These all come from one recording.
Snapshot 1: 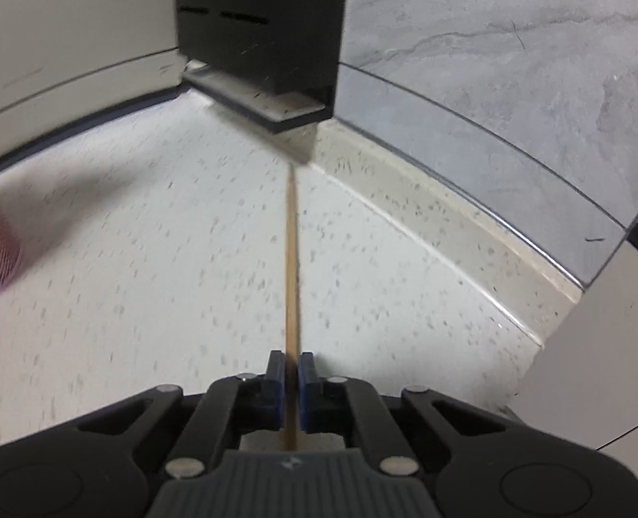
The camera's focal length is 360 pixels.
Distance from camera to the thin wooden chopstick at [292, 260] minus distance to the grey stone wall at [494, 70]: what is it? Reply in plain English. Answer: The thin wooden chopstick at [292, 260] sits 6.0 cm further back.
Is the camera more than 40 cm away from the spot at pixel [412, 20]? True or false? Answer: false
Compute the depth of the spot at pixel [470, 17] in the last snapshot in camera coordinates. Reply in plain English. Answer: It's roughly 15.1 cm from the lens.
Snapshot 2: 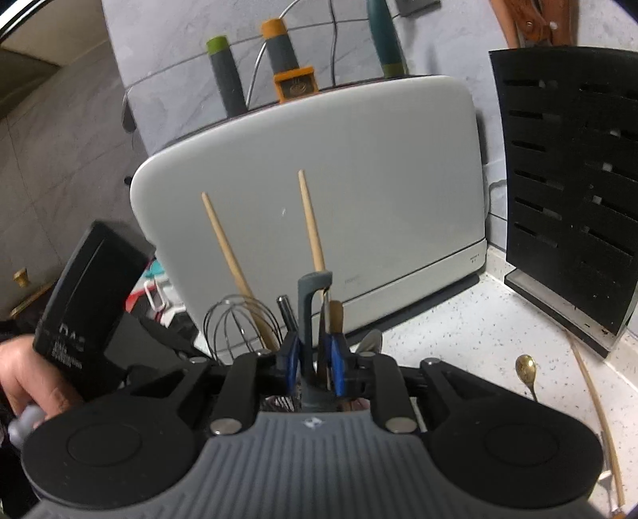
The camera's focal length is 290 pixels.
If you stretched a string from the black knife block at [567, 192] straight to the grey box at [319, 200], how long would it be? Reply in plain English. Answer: 22.5 cm
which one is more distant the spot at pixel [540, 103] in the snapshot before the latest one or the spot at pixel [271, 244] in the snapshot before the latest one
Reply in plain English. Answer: The more distant is the spot at pixel [271, 244] in the snapshot before the latest one.
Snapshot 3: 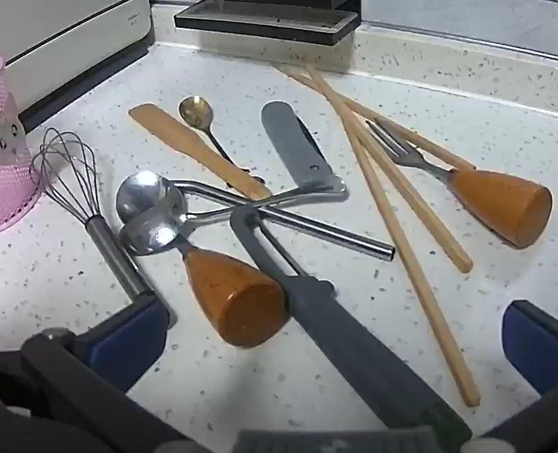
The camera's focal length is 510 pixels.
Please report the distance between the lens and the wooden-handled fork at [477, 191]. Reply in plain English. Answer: Estimated at 27.6 cm.
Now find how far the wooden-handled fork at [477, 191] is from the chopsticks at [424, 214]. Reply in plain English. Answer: About 3.3 cm.
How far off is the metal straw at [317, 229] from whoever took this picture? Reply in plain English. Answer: Maybe 28.8 cm.
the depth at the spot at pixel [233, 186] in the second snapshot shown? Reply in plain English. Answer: Estimated at 24.3 cm.
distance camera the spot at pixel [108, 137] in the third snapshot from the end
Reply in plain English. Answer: Roughly 31.5 cm.
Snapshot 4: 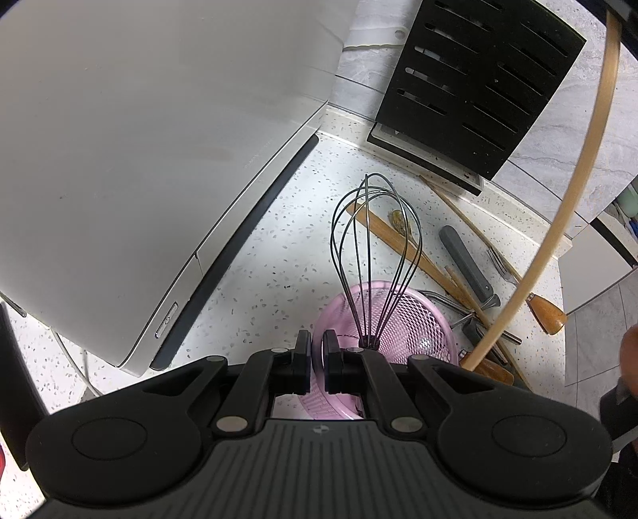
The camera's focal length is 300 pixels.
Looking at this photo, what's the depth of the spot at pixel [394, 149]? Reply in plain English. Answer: 34.0 cm or so.
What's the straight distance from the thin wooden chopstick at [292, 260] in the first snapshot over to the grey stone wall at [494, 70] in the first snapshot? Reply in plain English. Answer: That's roughly 16.1 cm.
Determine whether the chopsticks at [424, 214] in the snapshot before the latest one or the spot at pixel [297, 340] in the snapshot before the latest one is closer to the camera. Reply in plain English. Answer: It looks like the spot at pixel [297, 340] in the snapshot before the latest one is nearer.
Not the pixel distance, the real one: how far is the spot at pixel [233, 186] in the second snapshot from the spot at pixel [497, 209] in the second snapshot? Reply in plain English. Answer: 32.3 cm
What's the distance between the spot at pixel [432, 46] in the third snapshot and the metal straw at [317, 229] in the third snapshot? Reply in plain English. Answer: That's roughly 19.8 cm.
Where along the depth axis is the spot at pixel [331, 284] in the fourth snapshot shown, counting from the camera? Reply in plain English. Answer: 28.4 cm, roughly.
